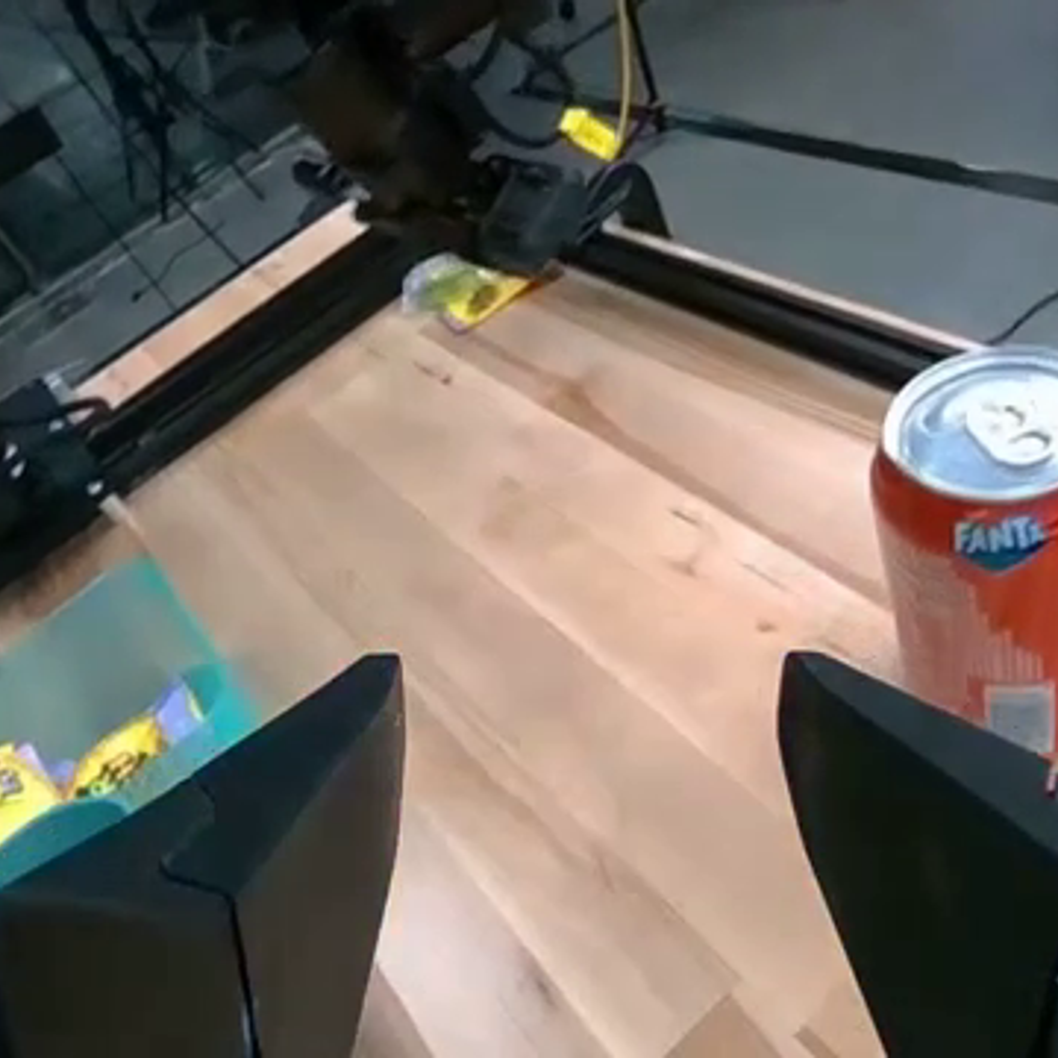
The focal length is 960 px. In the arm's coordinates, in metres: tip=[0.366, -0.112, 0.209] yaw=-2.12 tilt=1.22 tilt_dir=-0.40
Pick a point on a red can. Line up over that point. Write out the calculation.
Red can: at (1015, 545)
Going straight down, the gripper lands: below the picture
Gap right in the picture ~ 0.076 m
Gap up in the picture ~ 0.099 m
Picture right, in the arm's axes = (cos(yaw), sin(yaw)) = (cos(-2.12), sin(-2.12)) = (-0.522, -0.853)
Picture up, in the arm's axes = (-sin(yaw), cos(yaw)) = (0.853, -0.522)
Move = gap right * picture right + gap up * picture up = 0.076 * (-0.522, -0.853) + 0.099 * (0.853, -0.522) = (0.045, -0.117) m
Target = tip + move = (0.366, -0.112) + (0.045, -0.117) = (0.411, -0.229) m
Distance to move = sqrt(0.045**2 + (-0.117)**2) = 0.125 m
Lined up before moving (within 0.02 m)? 0.125 >= 0.02, so no
